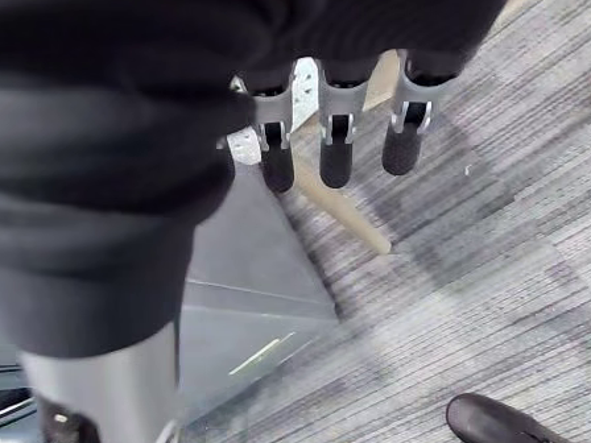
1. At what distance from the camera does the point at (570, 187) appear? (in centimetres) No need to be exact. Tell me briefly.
The scene depth at the point at (570, 187) is 58 centimeters.
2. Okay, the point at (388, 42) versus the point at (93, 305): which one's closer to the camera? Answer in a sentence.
In the comparison between the point at (388, 42) and the point at (93, 305), the closer to the camera is the point at (93, 305).
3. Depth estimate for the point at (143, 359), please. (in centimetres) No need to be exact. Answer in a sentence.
The distance between the lens and the point at (143, 359) is 7 centimeters.
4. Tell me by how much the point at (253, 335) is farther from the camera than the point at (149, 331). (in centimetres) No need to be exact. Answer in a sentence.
How much farther the point at (253, 335) is than the point at (149, 331) from the camera: 42 centimeters.
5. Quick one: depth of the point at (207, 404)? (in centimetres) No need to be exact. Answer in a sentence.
In camera coordinates, the point at (207, 404) has a depth of 67 centimeters.
